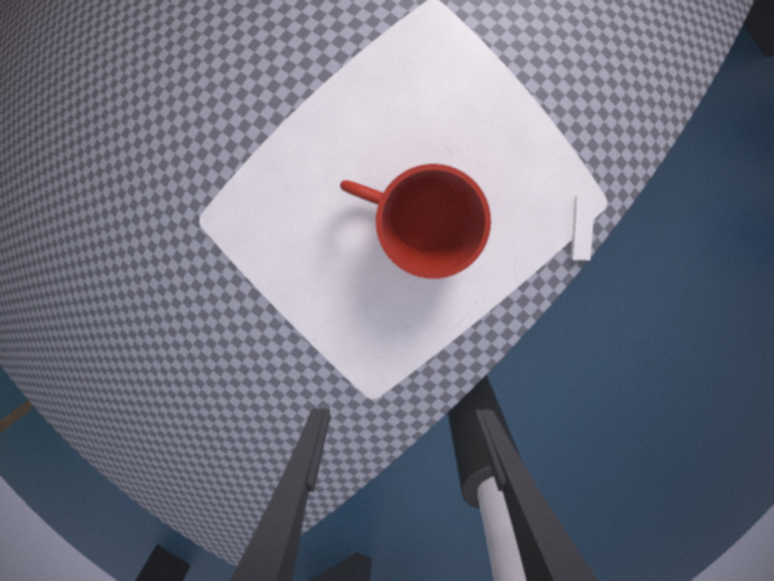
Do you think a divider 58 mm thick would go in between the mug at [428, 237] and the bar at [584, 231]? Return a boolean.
True
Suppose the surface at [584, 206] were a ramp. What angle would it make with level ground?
0 degrees
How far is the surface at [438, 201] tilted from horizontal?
0 degrees
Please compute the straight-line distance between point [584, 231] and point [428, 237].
164 mm
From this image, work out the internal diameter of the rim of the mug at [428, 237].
80 mm
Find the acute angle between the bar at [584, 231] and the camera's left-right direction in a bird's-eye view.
89 degrees
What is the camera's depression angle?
74 degrees
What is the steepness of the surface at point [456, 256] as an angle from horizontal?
87 degrees
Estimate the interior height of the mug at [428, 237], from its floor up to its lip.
68 mm
